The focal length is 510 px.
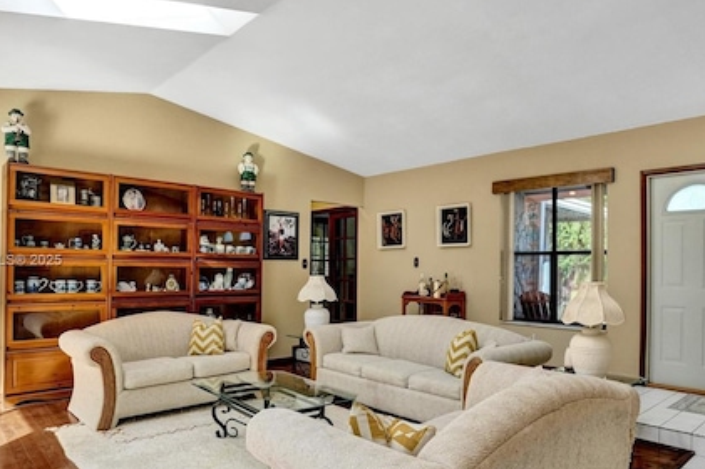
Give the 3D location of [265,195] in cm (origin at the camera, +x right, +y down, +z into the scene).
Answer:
(-107, -48, 653)

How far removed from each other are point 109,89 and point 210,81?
3.58 ft

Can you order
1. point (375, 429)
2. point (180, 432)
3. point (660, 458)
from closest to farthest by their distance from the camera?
1. point (375, 429)
2. point (660, 458)
3. point (180, 432)

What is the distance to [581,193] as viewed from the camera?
5.21 metres

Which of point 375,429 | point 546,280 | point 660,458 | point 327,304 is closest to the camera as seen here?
point 375,429

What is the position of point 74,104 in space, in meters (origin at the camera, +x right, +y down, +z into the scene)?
(-2.71, -1.26, 5.29)

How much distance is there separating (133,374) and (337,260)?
4.23m

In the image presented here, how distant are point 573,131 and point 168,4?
3.74 m

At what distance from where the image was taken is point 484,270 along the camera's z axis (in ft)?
19.3

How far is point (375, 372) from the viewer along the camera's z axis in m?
4.26

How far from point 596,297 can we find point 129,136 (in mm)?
4802

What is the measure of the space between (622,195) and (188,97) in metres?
4.57

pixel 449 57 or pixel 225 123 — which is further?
pixel 225 123

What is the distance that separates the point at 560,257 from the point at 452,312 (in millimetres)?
1412

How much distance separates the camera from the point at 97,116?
5416mm

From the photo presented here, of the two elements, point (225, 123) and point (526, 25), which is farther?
point (225, 123)

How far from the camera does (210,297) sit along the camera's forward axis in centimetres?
571

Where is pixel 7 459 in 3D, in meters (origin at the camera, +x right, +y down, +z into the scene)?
(-2.19, 1.44, 3.34)

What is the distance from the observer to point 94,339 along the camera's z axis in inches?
154

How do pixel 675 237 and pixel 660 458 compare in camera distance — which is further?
pixel 675 237

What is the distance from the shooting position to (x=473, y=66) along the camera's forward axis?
4.17 meters

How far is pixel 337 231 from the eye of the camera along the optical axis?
789cm

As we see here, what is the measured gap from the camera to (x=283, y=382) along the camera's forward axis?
12.7ft
